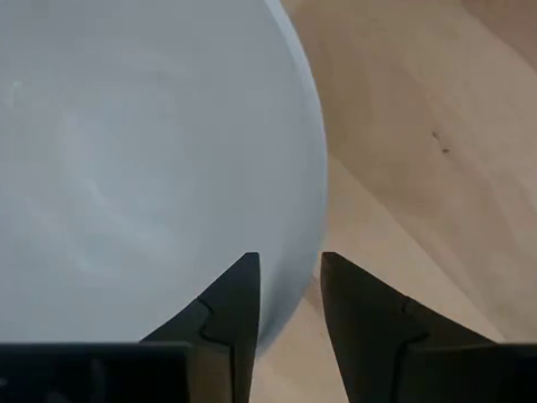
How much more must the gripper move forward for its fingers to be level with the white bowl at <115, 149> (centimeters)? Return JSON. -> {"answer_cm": 6.5}
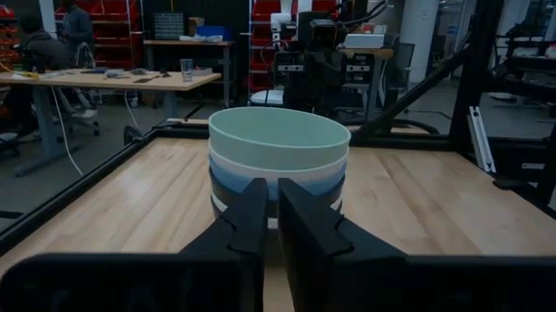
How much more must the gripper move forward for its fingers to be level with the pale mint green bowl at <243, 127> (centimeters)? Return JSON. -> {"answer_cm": 27.6}
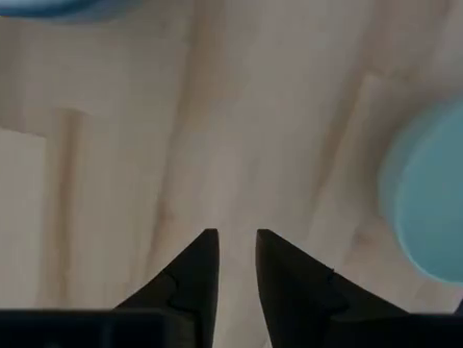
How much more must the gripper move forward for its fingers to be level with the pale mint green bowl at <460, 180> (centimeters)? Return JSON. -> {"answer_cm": 18.2}
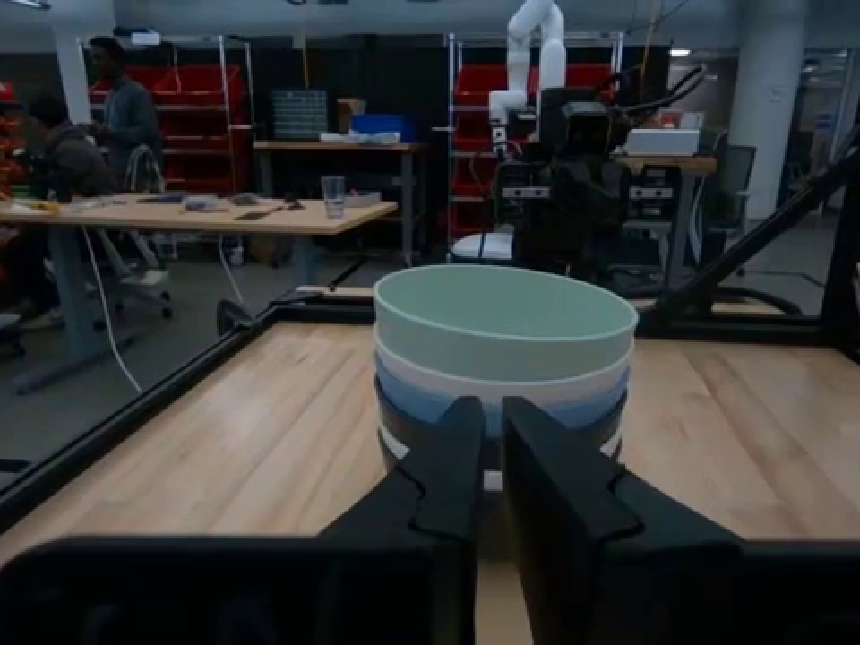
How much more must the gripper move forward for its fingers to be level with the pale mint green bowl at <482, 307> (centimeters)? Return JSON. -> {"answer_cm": 28.9}
